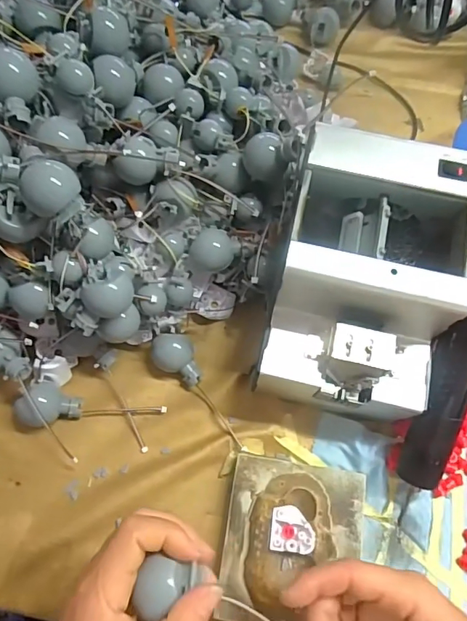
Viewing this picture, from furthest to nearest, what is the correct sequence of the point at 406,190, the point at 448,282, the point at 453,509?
the point at 453,509 > the point at 406,190 > the point at 448,282

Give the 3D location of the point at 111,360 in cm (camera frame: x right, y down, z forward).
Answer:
(-10.5, 4.3, 40.7)

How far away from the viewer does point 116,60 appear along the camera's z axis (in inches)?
14.61

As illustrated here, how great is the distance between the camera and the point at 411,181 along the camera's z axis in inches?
13.32

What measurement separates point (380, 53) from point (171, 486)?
1.880 ft

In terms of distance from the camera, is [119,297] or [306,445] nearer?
[119,297]

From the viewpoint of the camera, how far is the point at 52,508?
0.38m

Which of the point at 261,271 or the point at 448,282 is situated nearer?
the point at 448,282

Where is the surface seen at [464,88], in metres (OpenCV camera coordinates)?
(0.280, -0.269, 0.573)

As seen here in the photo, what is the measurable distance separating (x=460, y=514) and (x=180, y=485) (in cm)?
23.0

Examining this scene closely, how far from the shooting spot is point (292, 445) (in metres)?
0.40

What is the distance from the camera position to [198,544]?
0.25 meters

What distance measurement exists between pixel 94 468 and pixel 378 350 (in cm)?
24.9

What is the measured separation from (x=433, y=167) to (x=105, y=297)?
9.88 inches

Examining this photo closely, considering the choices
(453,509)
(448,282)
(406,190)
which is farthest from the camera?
(453,509)

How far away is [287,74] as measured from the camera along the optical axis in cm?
49.7

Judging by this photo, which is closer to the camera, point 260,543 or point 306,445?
point 260,543

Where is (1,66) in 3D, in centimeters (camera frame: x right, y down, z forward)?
(-15.7, -16.5, 32.1)

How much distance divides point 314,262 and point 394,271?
0.05m

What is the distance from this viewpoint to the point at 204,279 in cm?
41.3

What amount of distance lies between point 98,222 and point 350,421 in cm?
26.4

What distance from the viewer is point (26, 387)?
378mm

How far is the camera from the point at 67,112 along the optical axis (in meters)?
0.35
